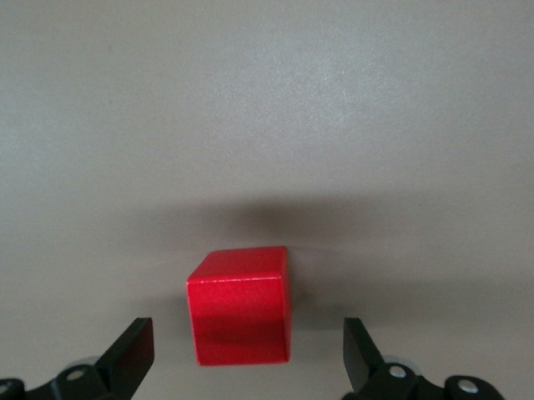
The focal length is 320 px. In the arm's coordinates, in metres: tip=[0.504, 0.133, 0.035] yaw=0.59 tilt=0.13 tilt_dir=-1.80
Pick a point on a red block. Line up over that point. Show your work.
Red block: pixel (238, 287)
Spot straight below the gripper: (249, 325)
Gap right in the image ≈ -0.001 m
Gap up in the image ≈ 0.027 m
Image right, in the arm's axes = (cos(yaw), sin(yaw)) = (cos(0.59), sin(0.59)) = (0.831, 0.556)
Image up, in the arm's axes = (-sin(yaw), cos(yaw)) = (-0.556, 0.831)
Move = gap right × image right + gap up × image up = -0.001 × (0.831, 0.556) + 0.027 × (-0.556, 0.831) = (-0.016, 0.022) m
New position = tip + move = (0.504, 0.133) + (-0.016, 0.022) = (0.488, 0.155) m
Length of the move = √((-0.016)² + 0.022²) = 0.027 m
Lined up already (within 0.02 m)? 0.027 ≥ 0.02, so no
